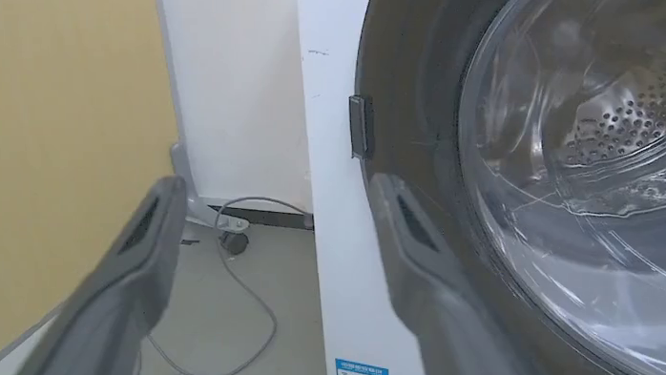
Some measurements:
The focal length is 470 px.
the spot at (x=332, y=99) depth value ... 46.7 cm
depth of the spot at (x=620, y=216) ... 48.3 cm
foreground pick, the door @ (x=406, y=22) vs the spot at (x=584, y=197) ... the door @ (x=406, y=22)
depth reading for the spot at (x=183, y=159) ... 118.5 cm
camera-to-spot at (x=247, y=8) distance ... 101.0 cm
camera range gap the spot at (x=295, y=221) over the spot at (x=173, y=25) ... 17.0 cm
